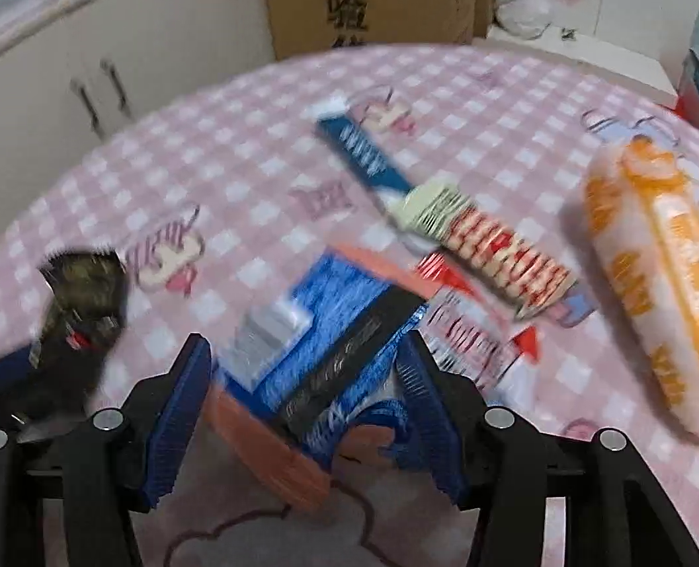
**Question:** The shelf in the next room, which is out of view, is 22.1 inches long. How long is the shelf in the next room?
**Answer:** The shelf in the next room is 22.1 inches long.

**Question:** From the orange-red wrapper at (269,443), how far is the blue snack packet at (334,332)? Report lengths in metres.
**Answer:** ~0.038 metres

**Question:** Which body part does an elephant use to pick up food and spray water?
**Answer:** An elephant uses its trunk to do both.

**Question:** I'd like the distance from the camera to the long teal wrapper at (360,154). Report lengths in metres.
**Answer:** ~0.186 metres

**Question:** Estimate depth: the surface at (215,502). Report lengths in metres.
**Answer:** ~0.111 metres

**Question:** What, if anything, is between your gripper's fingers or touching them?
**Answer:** A blue and orange packet

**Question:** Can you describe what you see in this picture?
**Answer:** Several colourful packets and wrappers lie on a table with a pink-and-white checked cloth, with black gripper fingers in the foreground and pale cabinet doors and a cardboard box behind.

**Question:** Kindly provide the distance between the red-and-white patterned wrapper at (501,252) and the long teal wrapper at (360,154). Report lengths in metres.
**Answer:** ~0.081 metres

